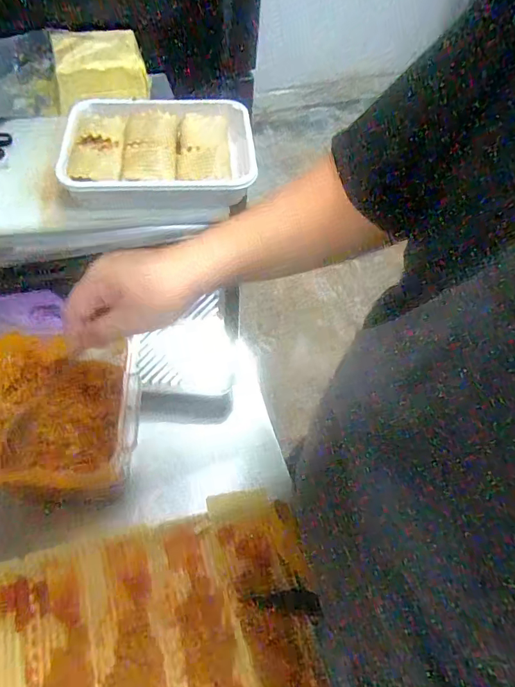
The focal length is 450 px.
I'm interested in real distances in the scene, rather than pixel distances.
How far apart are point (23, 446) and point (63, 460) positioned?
4.6cm

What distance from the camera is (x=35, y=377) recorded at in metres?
0.53

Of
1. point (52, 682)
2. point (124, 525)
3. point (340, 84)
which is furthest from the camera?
point (340, 84)

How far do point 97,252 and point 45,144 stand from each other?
0.21 meters

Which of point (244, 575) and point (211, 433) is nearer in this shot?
point (244, 575)

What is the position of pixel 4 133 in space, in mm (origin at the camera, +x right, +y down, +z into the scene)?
(-423, -351, 710)

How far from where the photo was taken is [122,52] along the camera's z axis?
755 mm

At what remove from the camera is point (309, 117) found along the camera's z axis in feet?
6.61

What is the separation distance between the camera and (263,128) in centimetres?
192.2

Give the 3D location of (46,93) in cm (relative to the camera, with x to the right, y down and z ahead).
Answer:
(-38.5, -45.6, 77.9)

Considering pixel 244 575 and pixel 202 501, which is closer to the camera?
pixel 244 575

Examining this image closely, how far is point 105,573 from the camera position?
1.771 feet

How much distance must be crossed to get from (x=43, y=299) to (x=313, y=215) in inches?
18.90

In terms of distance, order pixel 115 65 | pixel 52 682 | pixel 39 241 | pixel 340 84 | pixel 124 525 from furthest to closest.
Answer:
pixel 340 84
pixel 115 65
pixel 39 241
pixel 124 525
pixel 52 682

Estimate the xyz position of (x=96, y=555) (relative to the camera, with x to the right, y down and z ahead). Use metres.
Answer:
(-0.195, 0.255, 0.545)

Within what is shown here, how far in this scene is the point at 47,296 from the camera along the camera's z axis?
0.68 meters

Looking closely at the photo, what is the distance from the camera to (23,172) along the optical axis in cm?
69.1

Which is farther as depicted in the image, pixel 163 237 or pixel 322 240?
pixel 163 237

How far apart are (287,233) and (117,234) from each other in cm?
37.6

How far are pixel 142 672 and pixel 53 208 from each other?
59.8 cm

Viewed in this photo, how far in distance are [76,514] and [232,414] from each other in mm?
249

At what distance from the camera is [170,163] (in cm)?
65.5

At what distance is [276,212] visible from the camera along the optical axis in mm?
394
